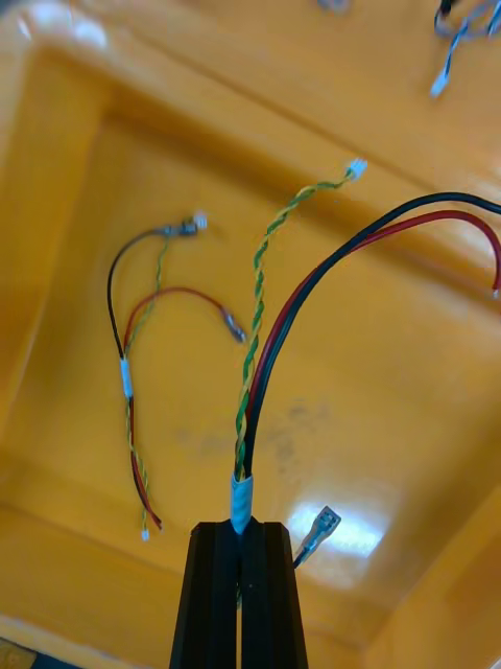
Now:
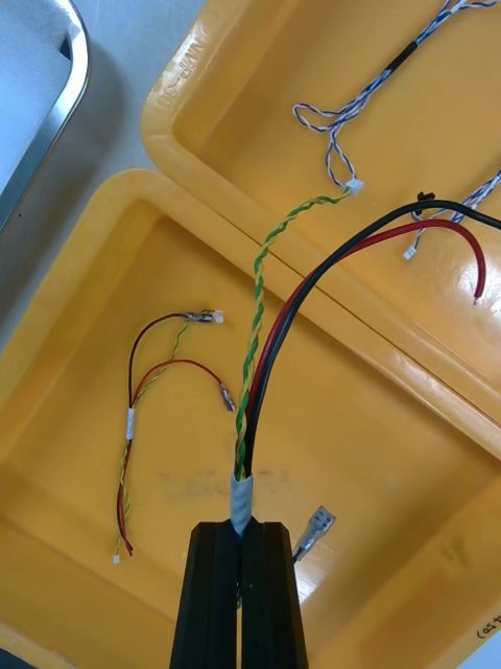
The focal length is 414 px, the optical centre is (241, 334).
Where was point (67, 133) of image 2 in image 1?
out of view
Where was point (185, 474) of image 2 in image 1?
[202, 427]
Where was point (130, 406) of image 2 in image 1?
[122, 356]
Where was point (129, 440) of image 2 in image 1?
[130, 397]
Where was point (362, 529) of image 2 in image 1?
[428, 461]
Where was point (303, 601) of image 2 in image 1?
[368, 554]
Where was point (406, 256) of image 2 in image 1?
[435, 92]
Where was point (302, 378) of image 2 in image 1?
[323, 285]
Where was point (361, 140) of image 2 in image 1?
out of view
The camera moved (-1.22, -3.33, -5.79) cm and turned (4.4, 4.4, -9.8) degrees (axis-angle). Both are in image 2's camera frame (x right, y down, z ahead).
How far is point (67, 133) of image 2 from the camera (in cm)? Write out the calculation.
Match in image 1: out of view, so can't triangulate
Depth ≈ 25.6 cm
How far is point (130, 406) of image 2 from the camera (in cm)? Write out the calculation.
Match in image 1: (122, 356)
Lens distortion: small
Without the rotation = (122, 356) rotated by (-4.4, -4.4, 9.8) degrees = (81, 365)
Disparity in x = 81 - 130 = -49 px
Pixels from centre = 81 - 241 = -160 px
Depth = (focal length · move right - pixels from centre · move ahead) / disparity = (414 · (-1.22) - (-160) · (-5.79)) / (-49) = (-505.08 - 926.4) / (-49) = -1431.48 / (-49) = 29.2 cm
